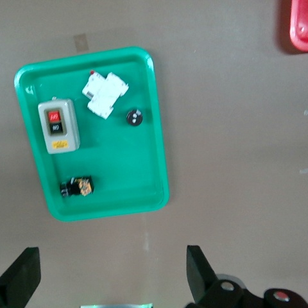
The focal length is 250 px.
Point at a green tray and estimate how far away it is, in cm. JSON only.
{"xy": [154, 167], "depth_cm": 53.2}
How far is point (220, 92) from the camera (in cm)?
48.8
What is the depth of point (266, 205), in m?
0.56
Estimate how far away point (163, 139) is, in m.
0.52
